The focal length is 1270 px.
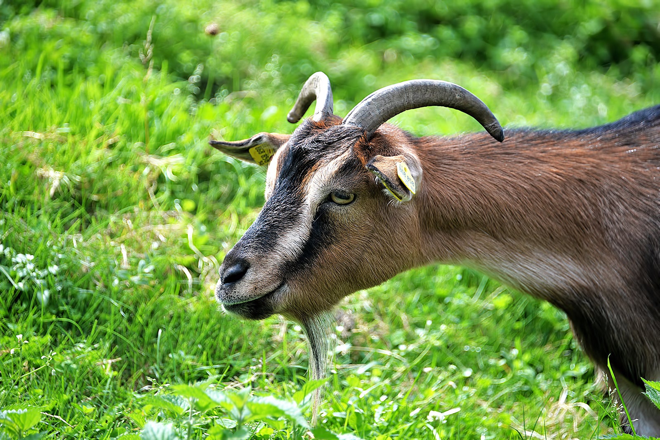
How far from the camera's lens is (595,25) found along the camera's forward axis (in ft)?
55.6

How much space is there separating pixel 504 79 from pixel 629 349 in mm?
9169

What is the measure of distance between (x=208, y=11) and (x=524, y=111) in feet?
11.9

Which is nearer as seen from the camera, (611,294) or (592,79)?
(611,294)

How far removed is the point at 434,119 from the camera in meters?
13.3

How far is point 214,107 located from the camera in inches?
459

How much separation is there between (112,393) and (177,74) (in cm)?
592

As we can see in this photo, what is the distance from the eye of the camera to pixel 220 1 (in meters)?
13.9

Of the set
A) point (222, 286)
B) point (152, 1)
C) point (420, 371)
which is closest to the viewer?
point (222, 286)

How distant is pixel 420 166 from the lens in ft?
21.9

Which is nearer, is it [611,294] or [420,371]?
[611,294]

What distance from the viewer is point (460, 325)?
9187 millimetres

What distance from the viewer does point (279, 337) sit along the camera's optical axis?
27.7ft

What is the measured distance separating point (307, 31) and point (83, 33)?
3.39 m

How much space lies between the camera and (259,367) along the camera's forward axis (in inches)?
309

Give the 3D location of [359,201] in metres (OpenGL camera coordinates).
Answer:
(0.15, 0.09, -6.49)

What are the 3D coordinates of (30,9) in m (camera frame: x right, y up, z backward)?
(-2.79, 1.96, -11.80)

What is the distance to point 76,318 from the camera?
7.60 metres

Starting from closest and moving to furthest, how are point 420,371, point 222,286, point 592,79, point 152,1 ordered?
point 222,286
point 420,371
point 152,1
point 592,79

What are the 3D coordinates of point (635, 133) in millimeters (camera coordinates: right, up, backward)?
(1843, 524, -7645)

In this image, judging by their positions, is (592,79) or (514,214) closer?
(514,214)

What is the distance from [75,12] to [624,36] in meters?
8.12

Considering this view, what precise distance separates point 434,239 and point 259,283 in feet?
3.92
